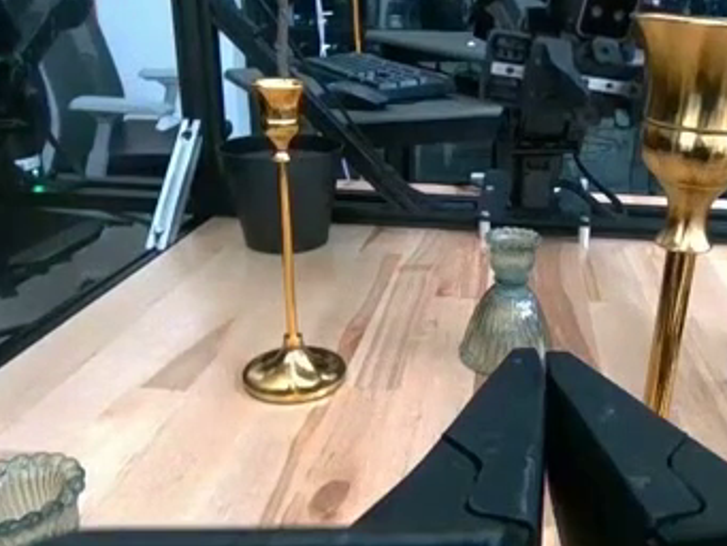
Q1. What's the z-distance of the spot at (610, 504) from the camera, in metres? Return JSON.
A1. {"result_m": 0.065}

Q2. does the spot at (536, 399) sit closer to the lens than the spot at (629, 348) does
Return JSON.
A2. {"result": true}

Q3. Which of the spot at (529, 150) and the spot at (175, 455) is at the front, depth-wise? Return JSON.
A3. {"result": "spot at (175, 455)"}

